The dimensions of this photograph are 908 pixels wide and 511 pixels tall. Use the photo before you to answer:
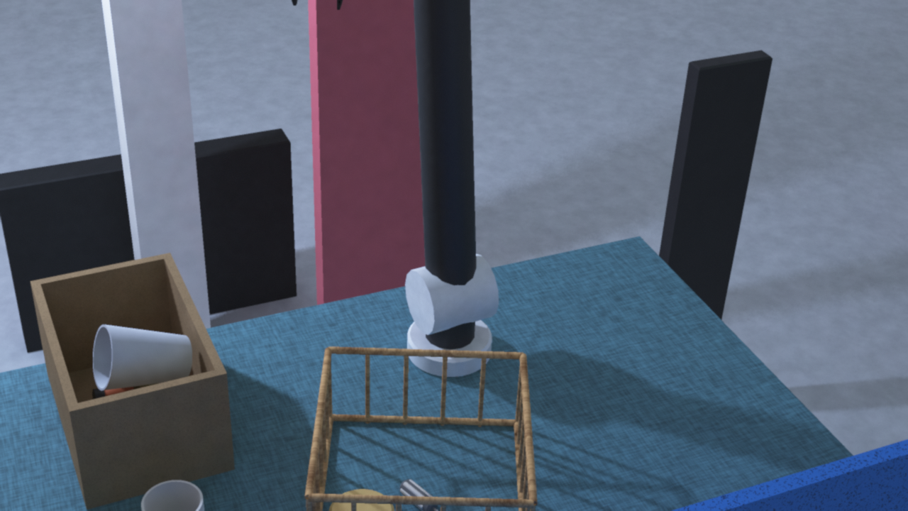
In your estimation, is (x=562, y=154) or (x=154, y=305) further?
(x=562, y=154)

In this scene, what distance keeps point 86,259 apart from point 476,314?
1.60 m

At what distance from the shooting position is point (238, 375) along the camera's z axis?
1.89m

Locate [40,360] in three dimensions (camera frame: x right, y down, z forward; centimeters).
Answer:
(-105.8, 26.9, 321.5)

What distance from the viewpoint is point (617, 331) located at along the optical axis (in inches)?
79.45

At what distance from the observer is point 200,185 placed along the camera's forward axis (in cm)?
317.3

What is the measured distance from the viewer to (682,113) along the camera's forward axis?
2661 mm

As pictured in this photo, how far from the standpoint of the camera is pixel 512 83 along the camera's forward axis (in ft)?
15.21

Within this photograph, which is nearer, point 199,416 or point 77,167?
point 199,416

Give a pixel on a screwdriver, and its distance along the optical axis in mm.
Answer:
(416, 490), 1673 mm

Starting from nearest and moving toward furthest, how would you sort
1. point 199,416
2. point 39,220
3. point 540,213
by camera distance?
point 199,416 → point 39,220 → point 540,213

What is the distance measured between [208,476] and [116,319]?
304 millimetres

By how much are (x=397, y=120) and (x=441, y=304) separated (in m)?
1.05

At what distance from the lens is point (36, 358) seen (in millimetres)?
3221

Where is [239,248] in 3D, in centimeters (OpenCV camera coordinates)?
(-56.6, -2.0, 332.1)

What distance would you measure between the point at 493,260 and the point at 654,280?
154.9 centimetres

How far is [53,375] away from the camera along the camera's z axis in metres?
1.72

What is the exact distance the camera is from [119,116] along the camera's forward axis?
284.3 centimetres
